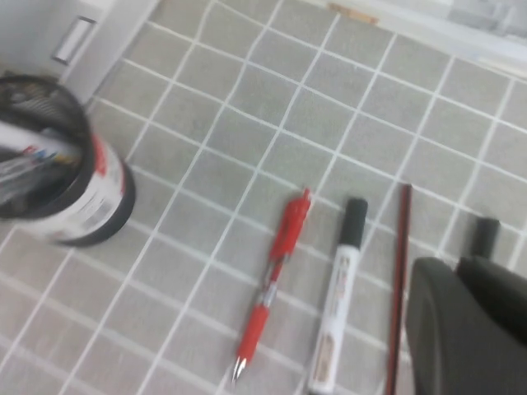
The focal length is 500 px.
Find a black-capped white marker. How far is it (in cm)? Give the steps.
Position in the image: (338, 304)
Opposite edges: (327, 294), (350, 299)
Apparent size = √((350 − 327)² + (299 − 294)²) = 24 px
Actual size ≈ 1.6 cm
Depth = focal length × actual size ÷ apparent size = 500 × 1.6 ÷ 24 = 33.3 cm
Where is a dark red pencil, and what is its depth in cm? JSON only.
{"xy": [399, 289], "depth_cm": 35.1}
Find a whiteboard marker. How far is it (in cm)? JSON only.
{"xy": [486, 235], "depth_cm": 34.6}
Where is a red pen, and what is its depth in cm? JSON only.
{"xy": [272, 284], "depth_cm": 35.1}
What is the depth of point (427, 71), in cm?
39.4
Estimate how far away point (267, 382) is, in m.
0.340
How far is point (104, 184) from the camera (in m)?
0.326
